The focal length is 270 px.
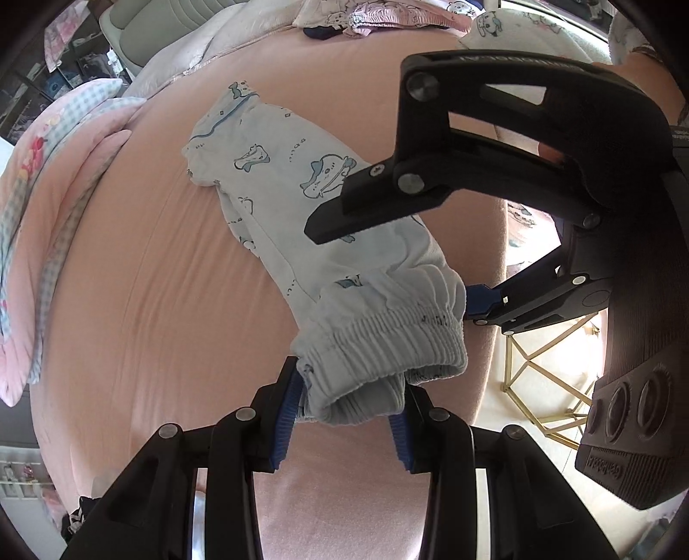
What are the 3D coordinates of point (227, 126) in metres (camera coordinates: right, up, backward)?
(-0.122, 0.180, -0.223)

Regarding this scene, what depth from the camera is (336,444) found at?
14.7 cm

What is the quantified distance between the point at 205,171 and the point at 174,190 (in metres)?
0.054

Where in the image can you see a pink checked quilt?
(39, 181)

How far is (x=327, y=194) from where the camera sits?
165mm

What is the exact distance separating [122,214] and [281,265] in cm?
33.0

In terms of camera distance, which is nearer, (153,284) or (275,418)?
(275,418)

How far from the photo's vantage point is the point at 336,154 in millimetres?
173

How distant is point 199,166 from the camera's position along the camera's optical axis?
23.1cm

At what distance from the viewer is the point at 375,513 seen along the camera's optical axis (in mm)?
126

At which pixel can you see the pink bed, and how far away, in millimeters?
[151, 302], 207 millimeters

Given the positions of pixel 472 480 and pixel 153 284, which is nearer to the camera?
pixel 472 480

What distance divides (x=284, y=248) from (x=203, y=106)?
0.337 m

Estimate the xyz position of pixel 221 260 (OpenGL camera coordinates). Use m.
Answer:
(-0.092, 0.025, -0.187)

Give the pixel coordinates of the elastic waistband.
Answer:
[388,340]

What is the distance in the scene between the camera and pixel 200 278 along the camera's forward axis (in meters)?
0.191

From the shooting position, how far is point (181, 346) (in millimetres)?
181

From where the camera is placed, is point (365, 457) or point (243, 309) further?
point (243, 309)

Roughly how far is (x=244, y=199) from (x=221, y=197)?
31 millimetres

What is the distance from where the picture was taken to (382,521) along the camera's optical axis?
122 millimetres
